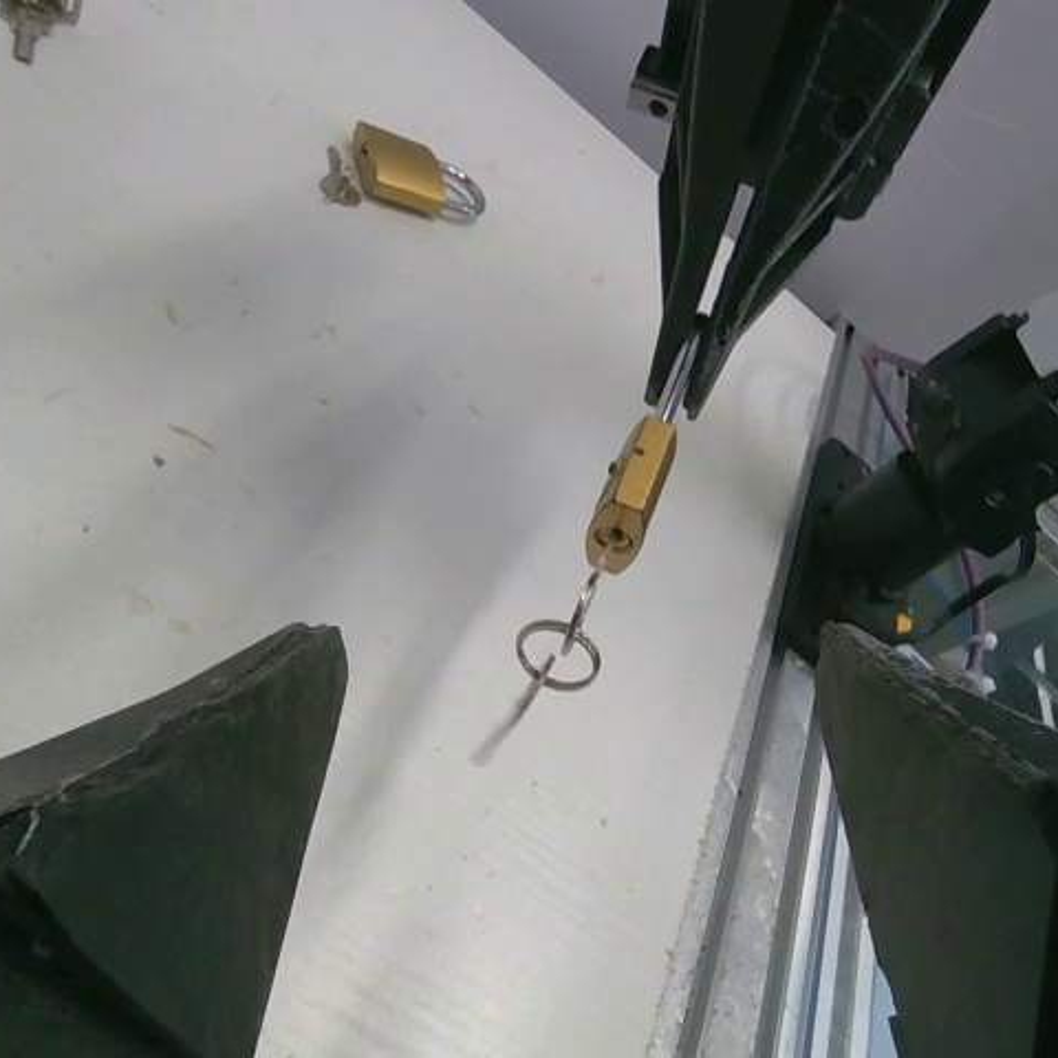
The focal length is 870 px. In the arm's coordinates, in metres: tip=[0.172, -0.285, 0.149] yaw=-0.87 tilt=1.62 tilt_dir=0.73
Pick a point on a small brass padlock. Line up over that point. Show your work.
Small brass padlock: at (400, 170)
Spot straight below the gripper: (307, 888)
Gap right in the image: about -0.041 m (measured parallel to the ground, though from here the point appears right of the landing spot)
Gap up in the image: about 0.337 m
Image right, in the arm's axes = (cos(yaw), sin(yaw)) = (cos(-0.87), sin(-0.87)) = (0.645, -0.764)
Image up, in the arm's axes = (-sin(yaw), cos(yaw)) = (0.764, 0.645)
Move = gap right * image right + gap up * image up = -0.041 * (0.645, -0.764) + 0.337 * (0.764, 0.645) = (0.231, 0.249) m
New position = tip + move = (0.172, -0.285) + (0.231, 0.249) = (0.403, -0.036) m
Distance to move = sqrt(0.231^2 + 0.249^2) = 0.340 m
Already lined up (within 0.02 m)? 0.340 >= 0.02, so no
